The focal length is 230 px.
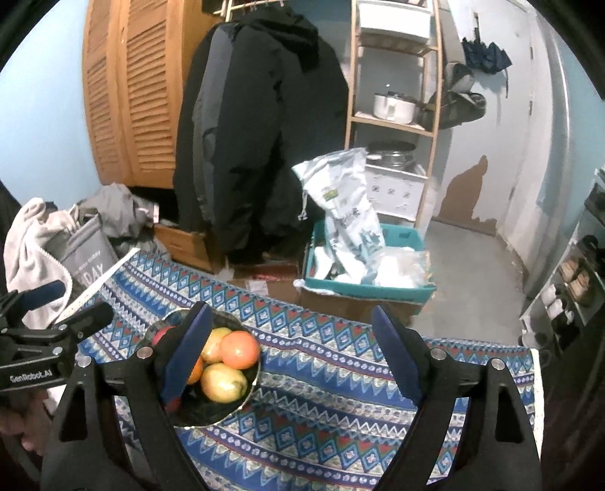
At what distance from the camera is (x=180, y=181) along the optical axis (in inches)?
26.39

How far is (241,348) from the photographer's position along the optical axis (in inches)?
12.33

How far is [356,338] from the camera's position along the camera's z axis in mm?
395

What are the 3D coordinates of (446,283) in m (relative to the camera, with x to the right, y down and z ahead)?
(0.787, 0.202, 0.995)

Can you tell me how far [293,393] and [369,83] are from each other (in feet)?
3.496

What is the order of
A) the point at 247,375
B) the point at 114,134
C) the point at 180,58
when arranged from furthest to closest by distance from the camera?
the point at 114,134 > the point at 180,58 > the point at 247,375

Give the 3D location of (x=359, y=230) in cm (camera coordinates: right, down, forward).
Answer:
(18.0, -3.9, 61.4)

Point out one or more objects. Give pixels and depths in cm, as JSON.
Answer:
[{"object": "bowl", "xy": [249, 393], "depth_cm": 28.4}]

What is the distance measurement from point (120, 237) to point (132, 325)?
1.839 ft

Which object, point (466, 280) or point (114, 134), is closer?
point (114, 134)

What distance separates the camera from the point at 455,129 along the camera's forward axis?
107.9 cm

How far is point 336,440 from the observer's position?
256 millimetres

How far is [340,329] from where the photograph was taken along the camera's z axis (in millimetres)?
409

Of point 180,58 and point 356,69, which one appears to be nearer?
point 180,58

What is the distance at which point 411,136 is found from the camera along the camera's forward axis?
0.831 meters

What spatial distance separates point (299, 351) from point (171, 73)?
846 millimetres

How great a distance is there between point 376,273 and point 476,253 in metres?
1.156

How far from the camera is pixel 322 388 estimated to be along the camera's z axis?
0.324 meters
